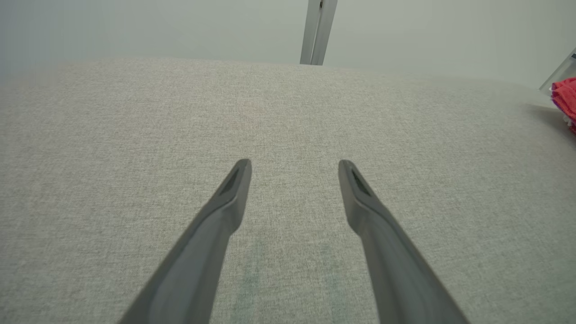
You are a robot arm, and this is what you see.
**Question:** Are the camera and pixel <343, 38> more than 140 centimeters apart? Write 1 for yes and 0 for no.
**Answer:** 0

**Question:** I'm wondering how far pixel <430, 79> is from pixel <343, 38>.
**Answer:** The distance is about 33 centimeters.

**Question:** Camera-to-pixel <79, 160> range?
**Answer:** The depth is 18 centimeters.

